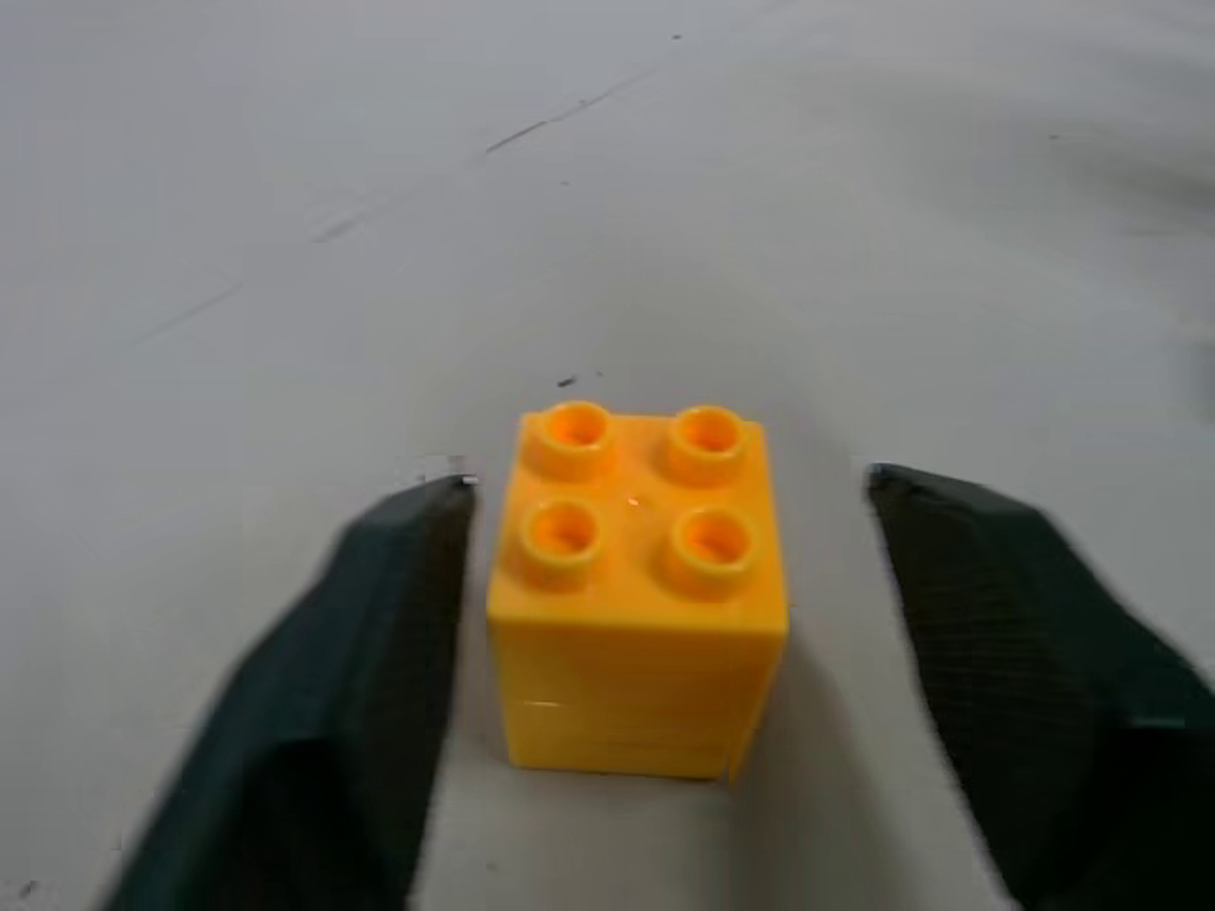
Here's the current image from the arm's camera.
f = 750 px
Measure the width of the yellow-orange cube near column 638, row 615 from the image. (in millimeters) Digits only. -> 30
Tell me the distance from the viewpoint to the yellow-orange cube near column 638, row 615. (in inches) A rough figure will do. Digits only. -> 3
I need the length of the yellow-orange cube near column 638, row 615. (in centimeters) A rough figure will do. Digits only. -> 4
